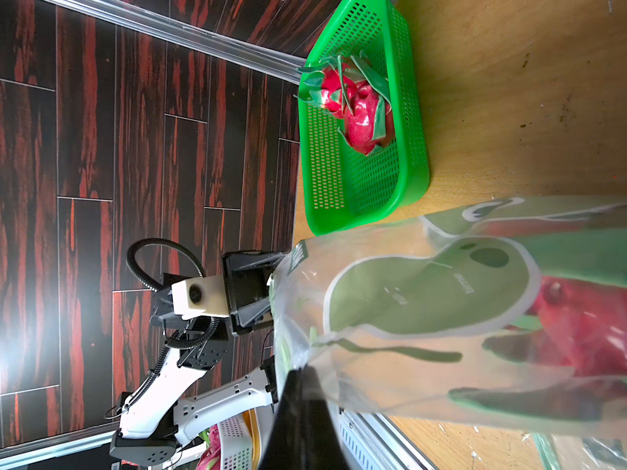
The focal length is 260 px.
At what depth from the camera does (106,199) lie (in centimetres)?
64.2

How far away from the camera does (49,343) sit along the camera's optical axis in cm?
62.3

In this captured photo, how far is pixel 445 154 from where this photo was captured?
1.319 feet

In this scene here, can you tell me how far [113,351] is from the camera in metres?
0.70

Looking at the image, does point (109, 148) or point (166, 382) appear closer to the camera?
point (166, 382)

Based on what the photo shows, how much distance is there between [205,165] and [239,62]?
300mm

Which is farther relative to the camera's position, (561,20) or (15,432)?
(15,432)

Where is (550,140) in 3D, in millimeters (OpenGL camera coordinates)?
(251, 94, -300)

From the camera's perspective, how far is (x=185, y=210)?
0.74 metres

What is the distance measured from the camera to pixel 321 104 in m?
0.55

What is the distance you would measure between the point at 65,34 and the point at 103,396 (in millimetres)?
873

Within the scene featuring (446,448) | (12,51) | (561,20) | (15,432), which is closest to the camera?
(561,20)

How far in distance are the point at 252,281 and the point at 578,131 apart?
37.2 centimetres

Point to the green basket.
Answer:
(413, 122)

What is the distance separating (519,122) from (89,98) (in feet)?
2.81

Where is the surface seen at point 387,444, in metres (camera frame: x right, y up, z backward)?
(0.130, -0.349, -0.484)

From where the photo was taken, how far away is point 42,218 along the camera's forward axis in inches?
22.93

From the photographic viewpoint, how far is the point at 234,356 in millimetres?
894
